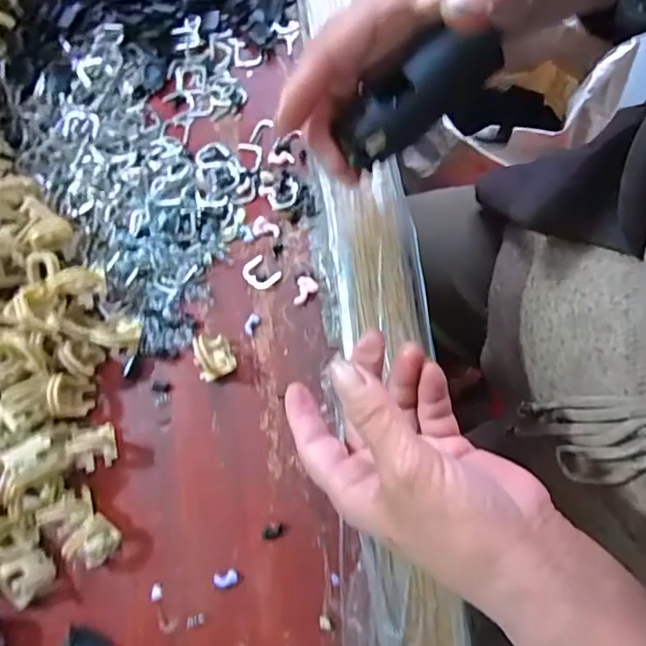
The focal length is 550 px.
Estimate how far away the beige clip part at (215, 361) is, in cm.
30.5
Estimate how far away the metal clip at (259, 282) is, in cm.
32.2
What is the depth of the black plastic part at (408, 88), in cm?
23.2
